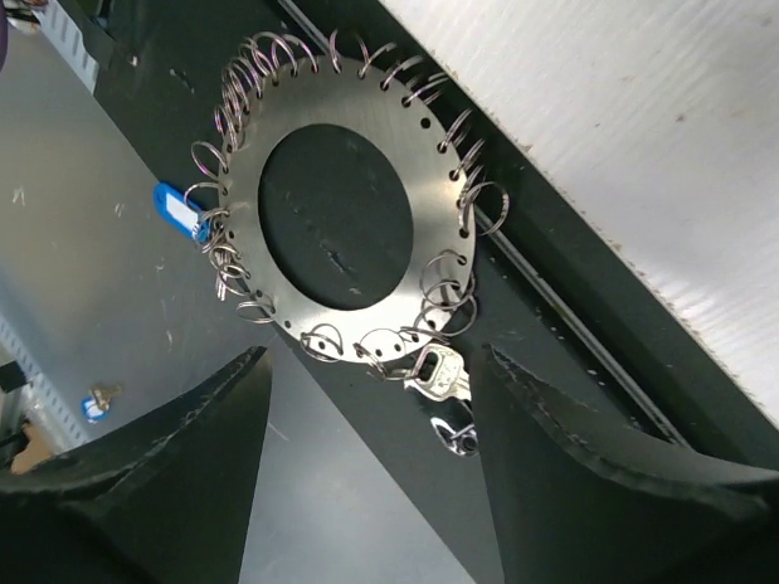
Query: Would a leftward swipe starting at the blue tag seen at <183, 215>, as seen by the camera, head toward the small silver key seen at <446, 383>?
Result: no
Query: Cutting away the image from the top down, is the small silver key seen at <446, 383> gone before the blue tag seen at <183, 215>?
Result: no
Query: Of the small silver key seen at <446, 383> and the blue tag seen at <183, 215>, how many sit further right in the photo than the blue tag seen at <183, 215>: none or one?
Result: one
